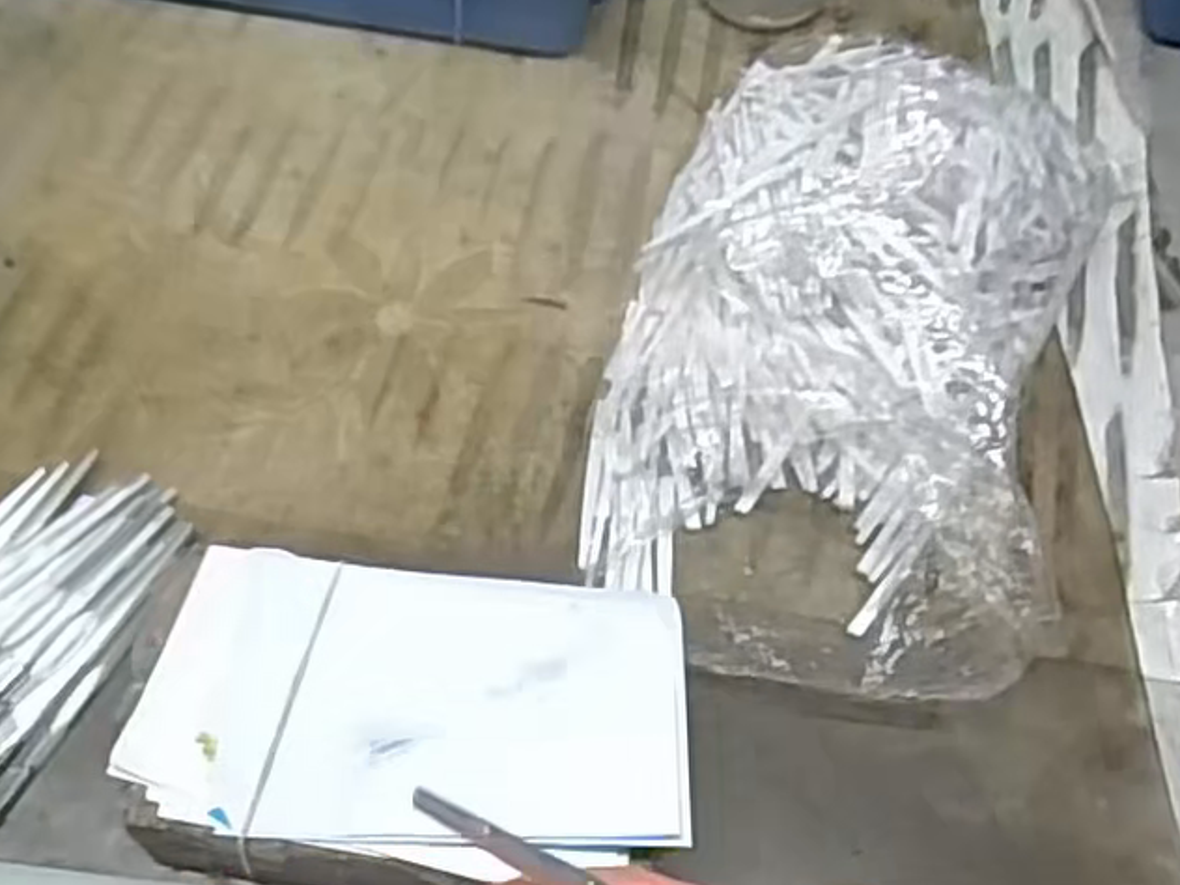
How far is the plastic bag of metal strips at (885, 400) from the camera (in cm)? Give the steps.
Edge pixels: (957, 61), (864, 696)
Real span ~ 24.0 cm
Span in the image = sqrt((957 - 864)**2 + (696 - 61)**2) = 642 px
Focal length ~ 1170 px
Distance = focal length * real span / span in the image = 1170 * 24.0 / 642 = 43.7 cm
